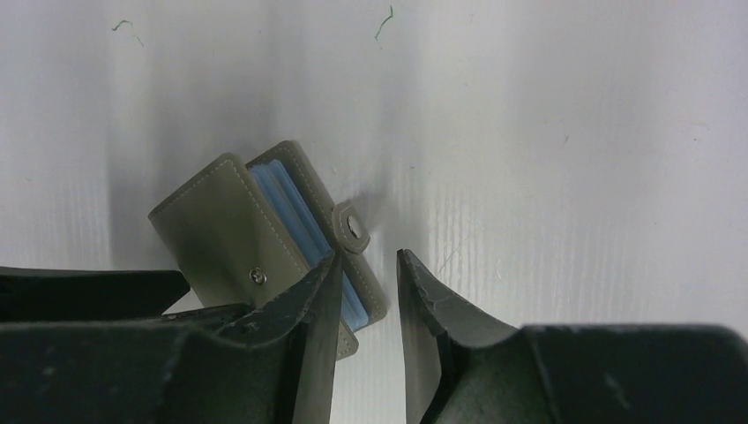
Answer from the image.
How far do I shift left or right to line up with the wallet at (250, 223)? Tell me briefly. 2.0in to the left to line up with the wallet at (250, 223).
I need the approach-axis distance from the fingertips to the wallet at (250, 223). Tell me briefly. 0.7in more.
